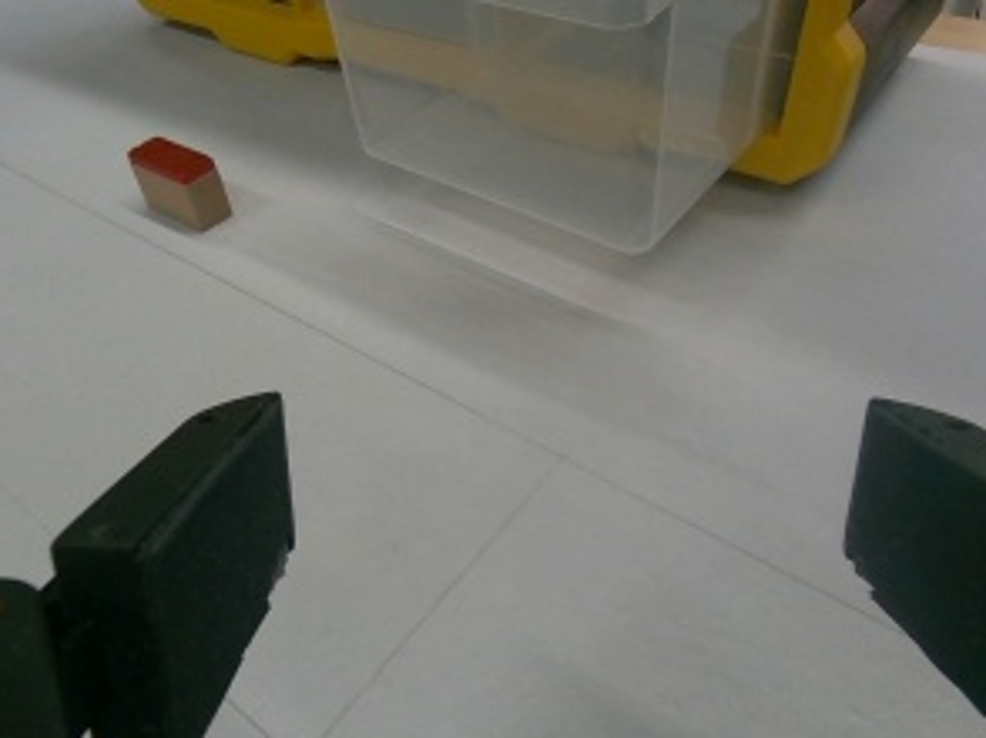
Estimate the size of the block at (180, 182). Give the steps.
Actual size ≈ 4.0 cm
Edge pixels: (158, 138), (205, 231)
Apparent size = √((205 - 158)² + (231 - 138)²) = 104 px
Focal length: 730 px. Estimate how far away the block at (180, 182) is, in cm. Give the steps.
Distance = focal length × actual size / apparent size = 730 × 4.0 / 104 = 28.1 cm
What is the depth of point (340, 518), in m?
0.18
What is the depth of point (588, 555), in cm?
17.3
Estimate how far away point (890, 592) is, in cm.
9.0
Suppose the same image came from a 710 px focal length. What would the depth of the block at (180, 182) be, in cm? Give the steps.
Distance = focal length × actual size / apparent size = 710 × 4.0 / 104 = 27.3 cm
